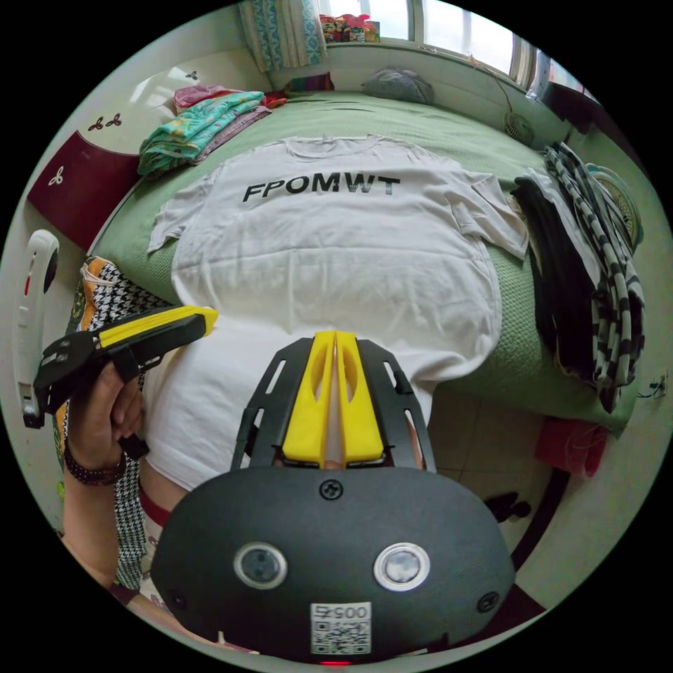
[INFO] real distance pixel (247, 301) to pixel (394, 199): 25.1cm
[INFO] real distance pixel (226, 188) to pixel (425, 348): 42.8cm
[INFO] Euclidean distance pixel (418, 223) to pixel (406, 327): 14.6cm
